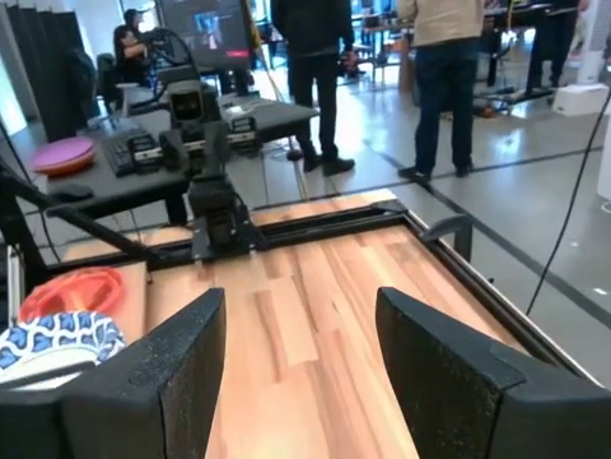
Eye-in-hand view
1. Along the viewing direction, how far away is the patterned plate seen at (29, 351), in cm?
About 47.6 cm from the camera.
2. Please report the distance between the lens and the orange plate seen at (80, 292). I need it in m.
0.646 m.
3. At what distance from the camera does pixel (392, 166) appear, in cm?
341.1 cm or so.
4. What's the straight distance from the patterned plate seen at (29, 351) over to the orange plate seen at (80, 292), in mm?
178 mm
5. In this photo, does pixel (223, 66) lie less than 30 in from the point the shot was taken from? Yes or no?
no
